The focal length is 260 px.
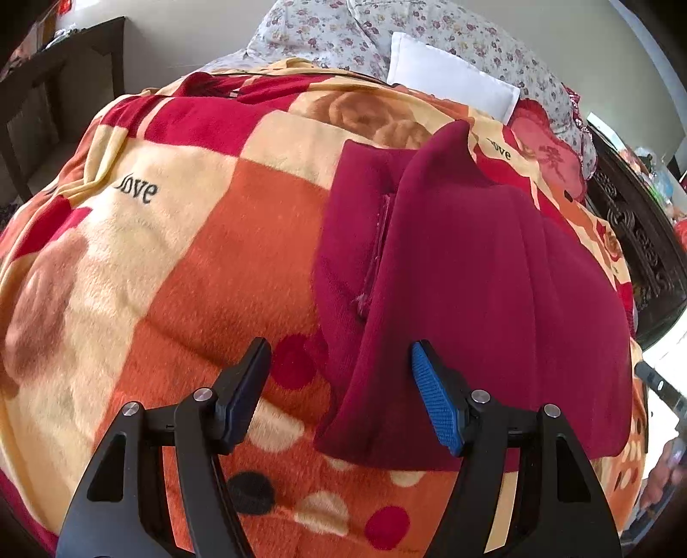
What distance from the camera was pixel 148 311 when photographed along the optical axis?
0.399ft

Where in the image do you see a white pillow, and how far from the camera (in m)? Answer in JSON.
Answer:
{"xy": [451, 77], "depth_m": 0.495}

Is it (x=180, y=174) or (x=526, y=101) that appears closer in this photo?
(x=180, y=174)

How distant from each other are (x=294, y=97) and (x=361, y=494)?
0.353 m

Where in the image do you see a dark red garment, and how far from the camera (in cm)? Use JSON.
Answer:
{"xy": [472, 274], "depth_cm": 13.6}

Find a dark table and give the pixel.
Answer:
(51,99)

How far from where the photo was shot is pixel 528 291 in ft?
0.467

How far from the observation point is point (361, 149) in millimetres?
175

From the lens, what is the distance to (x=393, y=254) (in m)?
0.123

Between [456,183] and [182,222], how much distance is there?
0.185 m

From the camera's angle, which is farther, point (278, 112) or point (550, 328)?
point (278, 112)

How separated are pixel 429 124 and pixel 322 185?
0.211m

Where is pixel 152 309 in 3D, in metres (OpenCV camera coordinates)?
(-0.107, 0.016, 0.123)

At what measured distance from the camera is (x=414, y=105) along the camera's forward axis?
279 millimetres

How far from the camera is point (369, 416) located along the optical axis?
0.105m

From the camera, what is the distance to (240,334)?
5.47 inches

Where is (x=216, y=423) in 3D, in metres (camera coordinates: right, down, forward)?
(-0.037, 0.043, 0.066)

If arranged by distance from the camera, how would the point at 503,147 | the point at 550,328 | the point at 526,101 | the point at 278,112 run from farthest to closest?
the point at 526,101
the point at 503,147
the point at 278,112
the point at 550,328

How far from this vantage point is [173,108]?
0.592 feet

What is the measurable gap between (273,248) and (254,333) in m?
0.056
